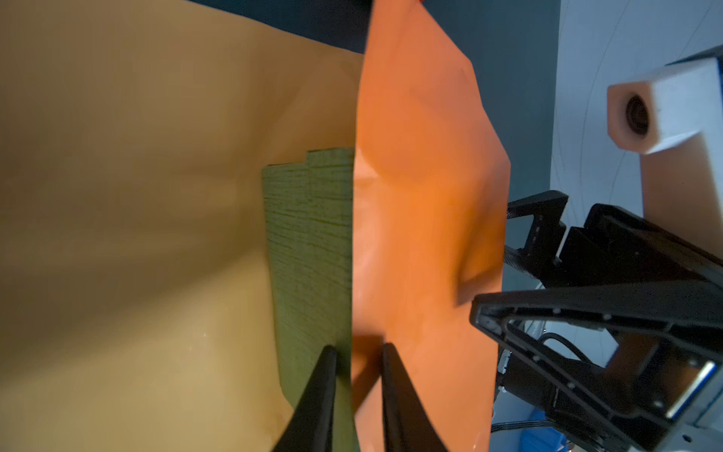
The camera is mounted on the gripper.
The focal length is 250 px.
1. Identify the one closer to the camera: point column 397, row 354 or point column 238, row 134.
It's point column 397, row 354.
2. For this photo, is point column 242, row 199 or point column 404, row 307 closer to the camera?
Point column 404, row 307 is nearer the lens.
3. Could you estimate how far point column 65, row 25 is from the camera? Measure in mm.
82 mm from the camera.
4. Is it the case that point column 302, row 193 lies farther from the camera than point column 349, row 166? True or false?
true
5. Please compute the straight-line distance between point column 242, row 199 and point column 238, row 134. Measure in mm.
Best guess: 29 mm.
